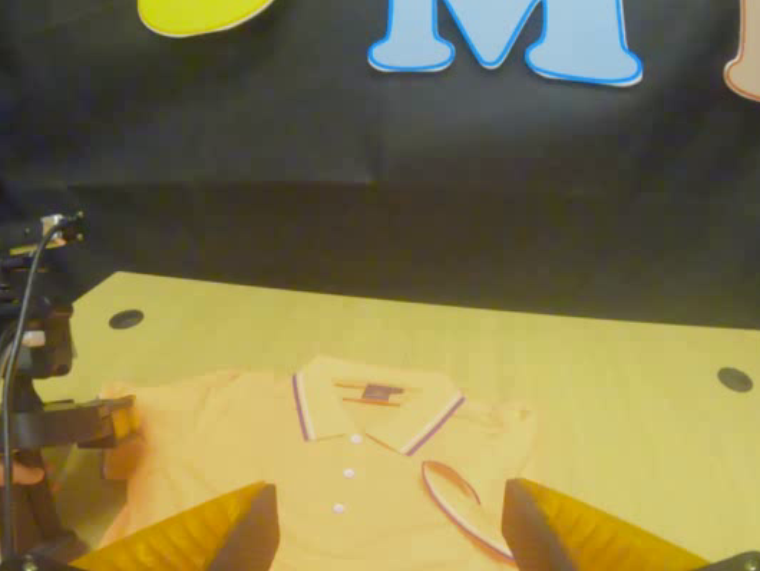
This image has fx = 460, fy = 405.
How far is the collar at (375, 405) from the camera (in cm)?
44.2
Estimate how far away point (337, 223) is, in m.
0.60
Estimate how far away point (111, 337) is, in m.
0.51
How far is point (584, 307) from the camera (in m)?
0.61
